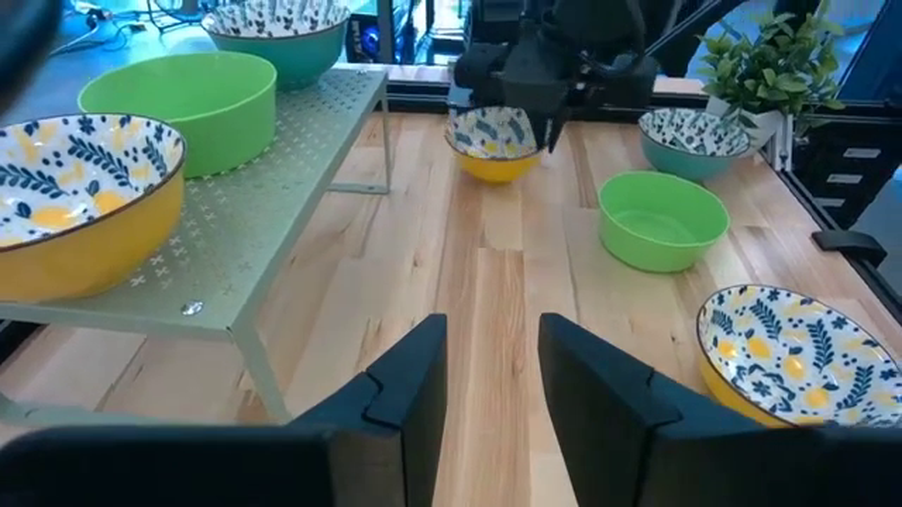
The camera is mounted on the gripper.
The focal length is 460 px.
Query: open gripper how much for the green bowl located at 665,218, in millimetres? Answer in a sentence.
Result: The green bowl located at 665,218 measures 115 millimetres across.
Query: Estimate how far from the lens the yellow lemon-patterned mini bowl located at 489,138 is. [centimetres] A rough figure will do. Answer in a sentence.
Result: Looking through the camera, the yellow lemon-patterned mini bowl located at 489,138 is about 55 centimetres away.
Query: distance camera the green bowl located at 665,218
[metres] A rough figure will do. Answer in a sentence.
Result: The green bowl located at 665,218 sits 0.48 metres from the camera.
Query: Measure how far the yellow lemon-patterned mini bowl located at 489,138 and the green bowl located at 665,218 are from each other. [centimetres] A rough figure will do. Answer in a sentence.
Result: Measured point to point, the yellow lemon-patterned mini bowl located at 489,138 and the green bowl located at 665,218 are 22 centimetres apart.
